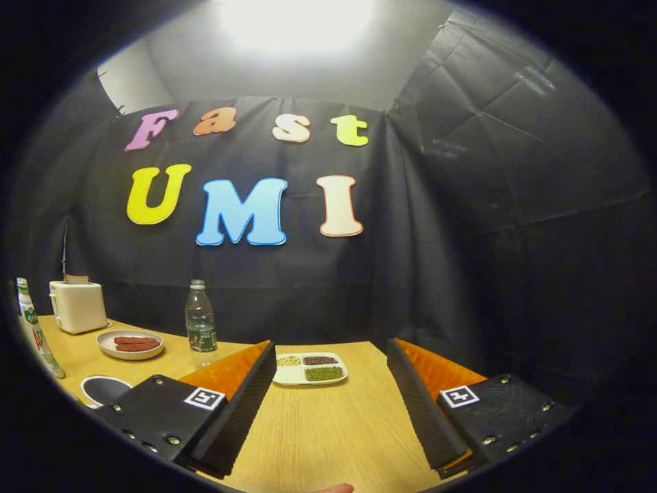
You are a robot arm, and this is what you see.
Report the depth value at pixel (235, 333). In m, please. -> roughly 0.650 m
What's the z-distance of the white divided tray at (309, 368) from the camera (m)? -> roughly 0.410 m
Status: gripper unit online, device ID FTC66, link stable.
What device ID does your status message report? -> The reported device ID is FTC66.
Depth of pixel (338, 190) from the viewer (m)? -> roughly 0.830 m
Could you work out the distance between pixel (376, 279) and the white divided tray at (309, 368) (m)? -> roughly 0.456 m
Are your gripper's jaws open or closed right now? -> My gripper's jaws are open, with a wide gap between them.
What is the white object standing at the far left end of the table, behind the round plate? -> It looks like a white toaster with a slice of bread sticking out of the top.
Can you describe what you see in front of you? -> I see my two black and orange gripper jaws over a light wooden table holding a bottle, a plate of reddish-brown food, a divided dish and a white toaster-like appliance, with colorful letters spelling "Fast UMI" on a black backdrop behind.
